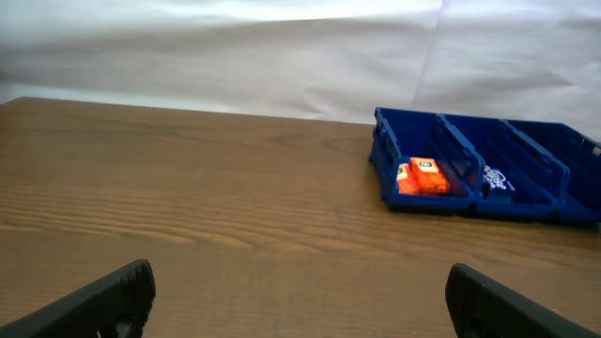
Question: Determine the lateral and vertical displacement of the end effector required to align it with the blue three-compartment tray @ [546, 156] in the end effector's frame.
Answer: right: 30 centimetres / down: 8 centimetres

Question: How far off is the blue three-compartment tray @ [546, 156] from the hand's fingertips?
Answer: 42 centimetres

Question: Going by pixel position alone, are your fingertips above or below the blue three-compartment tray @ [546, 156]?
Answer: below

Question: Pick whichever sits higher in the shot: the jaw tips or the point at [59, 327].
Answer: the jaw tips

